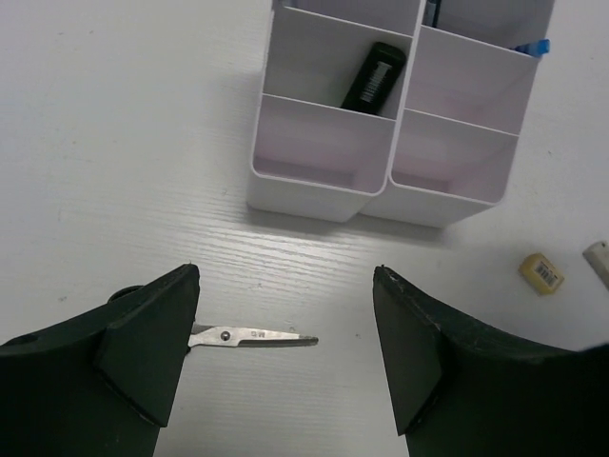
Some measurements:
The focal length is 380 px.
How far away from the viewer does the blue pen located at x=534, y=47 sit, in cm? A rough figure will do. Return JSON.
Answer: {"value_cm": 26}
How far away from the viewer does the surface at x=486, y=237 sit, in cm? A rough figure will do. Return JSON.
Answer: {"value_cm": 35}
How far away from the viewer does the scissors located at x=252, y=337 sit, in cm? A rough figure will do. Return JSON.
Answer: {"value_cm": 29}
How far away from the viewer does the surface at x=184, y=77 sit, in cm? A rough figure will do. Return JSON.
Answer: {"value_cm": 33}
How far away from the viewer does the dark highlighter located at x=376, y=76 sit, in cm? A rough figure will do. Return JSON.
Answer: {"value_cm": 26}
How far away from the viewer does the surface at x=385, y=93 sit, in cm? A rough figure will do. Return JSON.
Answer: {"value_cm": 26}
